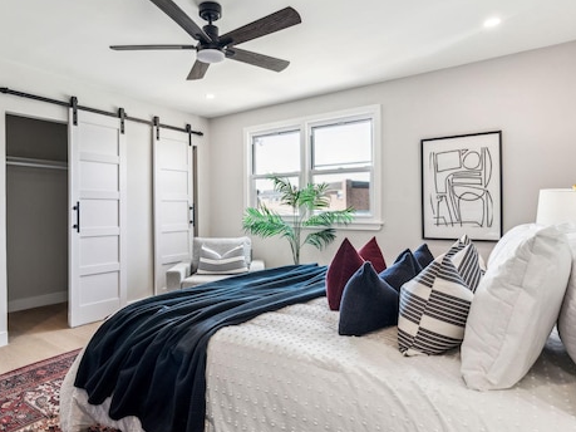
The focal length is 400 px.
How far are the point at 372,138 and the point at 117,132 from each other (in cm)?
274

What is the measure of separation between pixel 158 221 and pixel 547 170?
12.8 ft

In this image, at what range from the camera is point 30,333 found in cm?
364

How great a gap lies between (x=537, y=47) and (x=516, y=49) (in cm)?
15

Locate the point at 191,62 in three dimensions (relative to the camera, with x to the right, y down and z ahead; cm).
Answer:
(-85, -135, 341)

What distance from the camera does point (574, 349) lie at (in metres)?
1.22

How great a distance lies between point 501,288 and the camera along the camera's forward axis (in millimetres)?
1245

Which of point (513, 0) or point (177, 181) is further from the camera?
point (177, 181)

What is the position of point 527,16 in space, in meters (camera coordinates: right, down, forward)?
(1.63, -1.36, 2.85)

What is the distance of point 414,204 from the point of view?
396 centimetres

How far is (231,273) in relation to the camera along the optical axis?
4191 millimetres

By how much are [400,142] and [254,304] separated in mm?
2714

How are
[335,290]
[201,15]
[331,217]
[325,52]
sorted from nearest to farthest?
[335,290]
[201,15]
[325,52]
[331,217]

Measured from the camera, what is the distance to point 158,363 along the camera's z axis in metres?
1.55

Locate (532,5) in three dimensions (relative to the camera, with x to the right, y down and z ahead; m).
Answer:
(1.57, -1.36, 2.69)

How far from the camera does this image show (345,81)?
4043 millimetres

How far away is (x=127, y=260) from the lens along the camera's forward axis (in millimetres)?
4391

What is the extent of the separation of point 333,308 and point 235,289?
2.09ft

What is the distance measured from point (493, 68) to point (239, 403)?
3489 mm

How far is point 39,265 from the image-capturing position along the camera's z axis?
4764 mm

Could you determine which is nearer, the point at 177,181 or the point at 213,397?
the point at 213,397

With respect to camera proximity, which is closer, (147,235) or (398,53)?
(398,53)

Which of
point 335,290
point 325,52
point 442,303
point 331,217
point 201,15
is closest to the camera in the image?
point 442,303
